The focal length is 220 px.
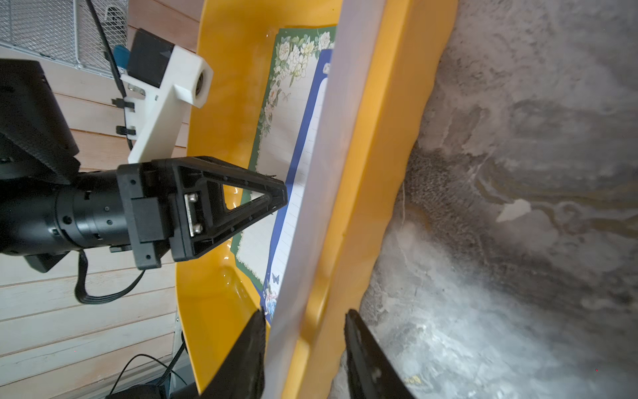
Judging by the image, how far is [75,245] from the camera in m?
0.160

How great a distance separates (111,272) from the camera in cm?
48.6

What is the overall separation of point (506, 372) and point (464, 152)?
9.5 centimetres

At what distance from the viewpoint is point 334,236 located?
87 mm

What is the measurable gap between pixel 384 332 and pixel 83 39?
485mm

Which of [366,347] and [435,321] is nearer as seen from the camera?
[366,347]

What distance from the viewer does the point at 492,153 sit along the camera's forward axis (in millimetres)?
105

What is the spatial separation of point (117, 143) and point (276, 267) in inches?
16.29

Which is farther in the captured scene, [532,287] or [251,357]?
[532,287]

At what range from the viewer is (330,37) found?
0.592 ft

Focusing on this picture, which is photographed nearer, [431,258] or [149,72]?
[431,258]

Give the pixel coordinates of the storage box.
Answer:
[220,103]

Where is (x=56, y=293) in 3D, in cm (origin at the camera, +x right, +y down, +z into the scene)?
(-49.3, 17.9, 44.1)

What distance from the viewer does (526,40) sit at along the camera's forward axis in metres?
0.097

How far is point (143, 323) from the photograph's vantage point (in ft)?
1.864

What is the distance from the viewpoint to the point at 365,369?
0.072 m

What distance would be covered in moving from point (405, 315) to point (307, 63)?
0.198m

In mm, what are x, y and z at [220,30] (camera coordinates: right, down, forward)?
(-89, -161, 231)
